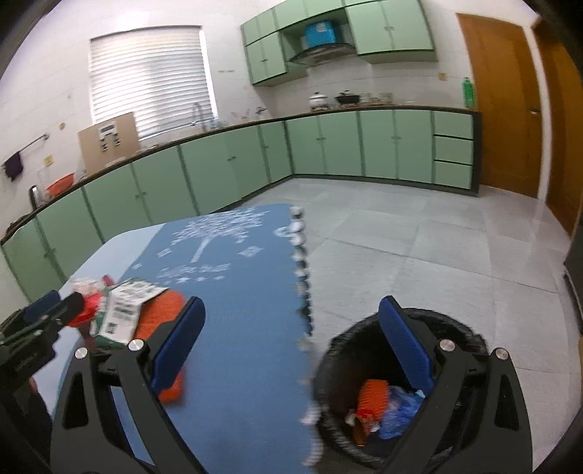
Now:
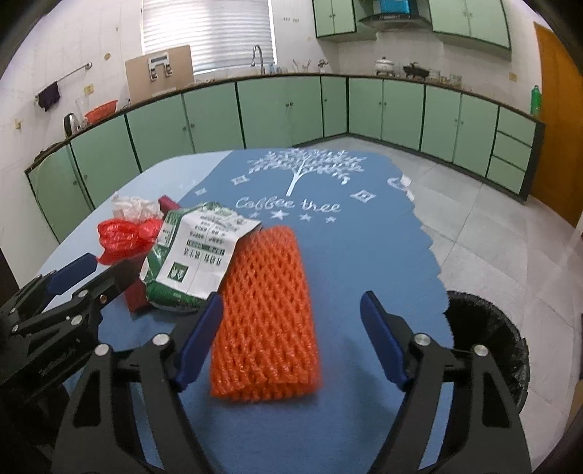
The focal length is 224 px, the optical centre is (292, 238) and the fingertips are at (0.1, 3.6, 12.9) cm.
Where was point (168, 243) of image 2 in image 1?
[105, 309]
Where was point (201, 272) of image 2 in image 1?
[122, 327]
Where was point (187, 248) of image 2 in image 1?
[114, 312]
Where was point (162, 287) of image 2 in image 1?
[103, 338]
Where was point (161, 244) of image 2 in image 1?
[101, 311]
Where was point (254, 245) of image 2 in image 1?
[156, 306]
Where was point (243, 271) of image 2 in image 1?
[146, 325]
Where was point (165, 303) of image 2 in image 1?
[106, 348]
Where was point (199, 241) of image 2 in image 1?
[120, 307]
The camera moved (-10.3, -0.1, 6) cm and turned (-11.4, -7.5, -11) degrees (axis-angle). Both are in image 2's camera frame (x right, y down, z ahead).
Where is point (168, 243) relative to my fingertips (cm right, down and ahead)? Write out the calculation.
Same point in image 1: (105, 309)
Lens distortion: too large to triangulate
Depth by eye ≈ 15.8 cm
Right of the camera ≈ -9.9 cm
Down from the camera ≈ 0.4 cm
From the fingertips = (right, down, depth) − fingertips = (-9.9, 0.4, 15.8) − (0.1, 3.6, 12.9) = (-10.0, -3.2, 2.9) cm
Between the fingers? no
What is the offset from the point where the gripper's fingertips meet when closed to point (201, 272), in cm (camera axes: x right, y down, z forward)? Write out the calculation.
Same point in image 1: (122, 327)
Lens distortion: too large to triangulate
Depth by eye ≈ 14.8 cm
Right of the camera ≈ -6.5 cm
Down from the camera ≈ 2.4 cm
From the fingertips = (right, down, depth) − fingertips = (-6.5, 2.4, 14.8) − (0.1, 3.6, 12.9) = (-6.6, -1.2, 1.9) cm
Between the fingers? no
